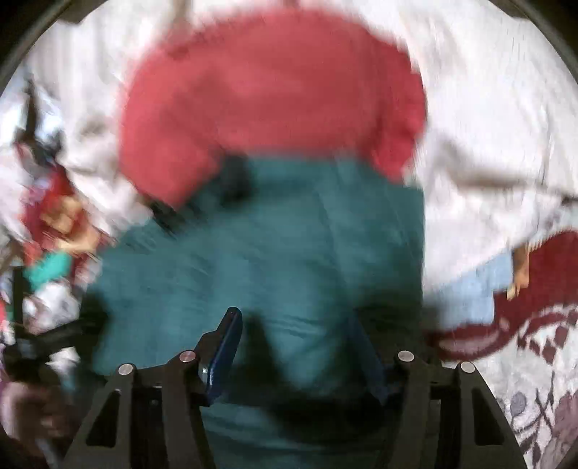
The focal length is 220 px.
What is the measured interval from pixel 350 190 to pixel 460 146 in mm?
144

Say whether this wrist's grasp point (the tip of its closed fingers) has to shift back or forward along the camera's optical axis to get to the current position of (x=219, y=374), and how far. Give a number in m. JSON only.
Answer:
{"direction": "back", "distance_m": 0.054}

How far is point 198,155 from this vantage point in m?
0.21

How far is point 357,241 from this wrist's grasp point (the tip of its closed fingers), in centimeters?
7.4

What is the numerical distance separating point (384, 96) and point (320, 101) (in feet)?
0.24

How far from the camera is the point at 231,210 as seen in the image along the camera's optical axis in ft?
0.70

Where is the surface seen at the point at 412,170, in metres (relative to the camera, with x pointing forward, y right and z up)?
(0.214, 0.139, 0.096)

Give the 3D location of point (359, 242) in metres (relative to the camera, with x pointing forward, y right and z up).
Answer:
(0.160, 0.051, 0.009)

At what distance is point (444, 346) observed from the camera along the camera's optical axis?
15.8 cm

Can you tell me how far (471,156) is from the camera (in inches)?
6.44

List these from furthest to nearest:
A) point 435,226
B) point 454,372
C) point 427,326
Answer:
point 435,226 > point 427,326 > point 454,372

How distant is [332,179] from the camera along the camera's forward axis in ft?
0.64

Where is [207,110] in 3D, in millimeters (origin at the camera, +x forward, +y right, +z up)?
(185, -86, 149)

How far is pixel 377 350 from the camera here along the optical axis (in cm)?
7.7

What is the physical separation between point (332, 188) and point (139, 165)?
25.1 centimetres

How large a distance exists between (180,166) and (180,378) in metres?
0.23

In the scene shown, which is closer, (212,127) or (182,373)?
(182,373)

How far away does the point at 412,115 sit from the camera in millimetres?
189

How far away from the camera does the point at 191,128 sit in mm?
195

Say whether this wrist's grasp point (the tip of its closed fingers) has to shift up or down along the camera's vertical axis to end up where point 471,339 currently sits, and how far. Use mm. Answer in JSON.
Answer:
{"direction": "down", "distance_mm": 45}

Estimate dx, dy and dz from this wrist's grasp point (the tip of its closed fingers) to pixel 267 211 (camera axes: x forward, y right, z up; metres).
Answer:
(0.066, -0.022, 0.074)

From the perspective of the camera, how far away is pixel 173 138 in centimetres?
20.3

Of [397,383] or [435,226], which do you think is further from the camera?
[435,226]

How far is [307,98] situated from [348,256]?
0.509 feet

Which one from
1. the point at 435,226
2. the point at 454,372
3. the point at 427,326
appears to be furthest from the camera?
the point at 435,226

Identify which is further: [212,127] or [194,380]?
[212,127]

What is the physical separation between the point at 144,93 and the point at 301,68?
7.69 inches
